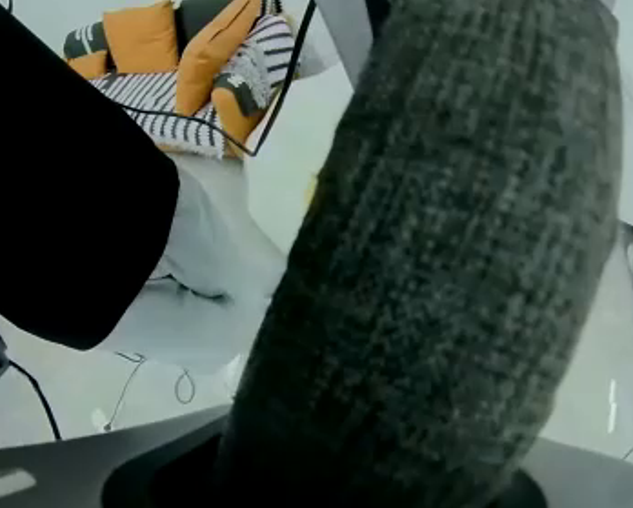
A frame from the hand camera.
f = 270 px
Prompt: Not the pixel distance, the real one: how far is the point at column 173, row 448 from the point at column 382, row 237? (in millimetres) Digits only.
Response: 90

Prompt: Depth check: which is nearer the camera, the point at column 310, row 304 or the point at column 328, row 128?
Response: point at column 310, row 304

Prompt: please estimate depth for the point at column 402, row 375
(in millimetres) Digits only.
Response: 58

